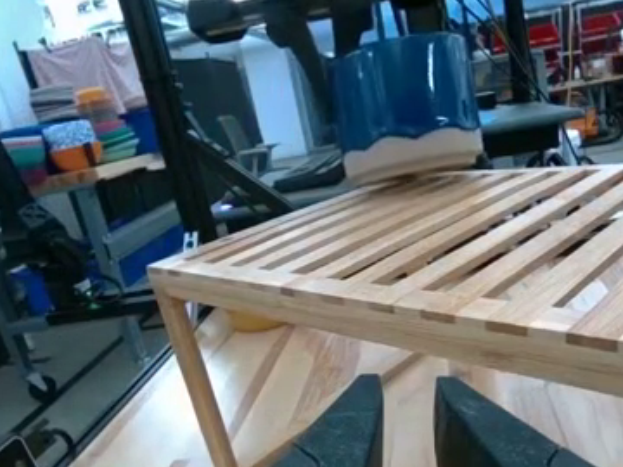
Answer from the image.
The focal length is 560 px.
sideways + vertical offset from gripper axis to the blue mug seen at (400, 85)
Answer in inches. Right 0.8 in, then up 2.4 in.
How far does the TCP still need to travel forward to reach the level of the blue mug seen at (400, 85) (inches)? Roughly 12.2 in.
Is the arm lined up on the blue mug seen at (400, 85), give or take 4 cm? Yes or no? No.
